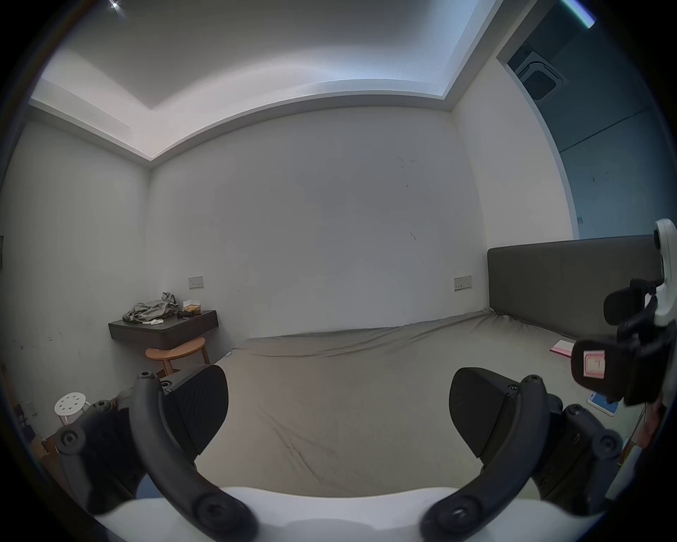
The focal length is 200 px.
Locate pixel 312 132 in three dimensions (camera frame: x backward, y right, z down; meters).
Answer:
(-1.385, -0.215, -1.147)

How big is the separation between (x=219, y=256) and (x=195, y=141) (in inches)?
48.02

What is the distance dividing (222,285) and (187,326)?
0.45 m

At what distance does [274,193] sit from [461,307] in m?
1.71

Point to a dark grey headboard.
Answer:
(561, 287)

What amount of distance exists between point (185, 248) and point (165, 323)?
730 mm

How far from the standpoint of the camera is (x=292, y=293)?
1.43 m

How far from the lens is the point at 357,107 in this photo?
4.467ft

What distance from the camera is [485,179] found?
1.22 m

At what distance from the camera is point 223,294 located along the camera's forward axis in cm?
145.0

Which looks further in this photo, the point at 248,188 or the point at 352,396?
the point at 248,188

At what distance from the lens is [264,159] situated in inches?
55.27

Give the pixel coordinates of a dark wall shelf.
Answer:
[164, 331]

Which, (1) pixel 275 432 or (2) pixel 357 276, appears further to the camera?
(2) pixel 357 276

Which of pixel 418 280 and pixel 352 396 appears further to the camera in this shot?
pixel 418 280

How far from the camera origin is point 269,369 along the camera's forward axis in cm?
92.5

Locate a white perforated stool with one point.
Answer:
(71,403)

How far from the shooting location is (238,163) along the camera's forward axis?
4.626 ft

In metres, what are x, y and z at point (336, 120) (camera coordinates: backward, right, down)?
(-1.374, -0.018, -1.267)

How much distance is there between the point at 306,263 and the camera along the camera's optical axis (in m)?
1.42

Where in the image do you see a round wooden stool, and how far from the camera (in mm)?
(176, 353), 849 mm
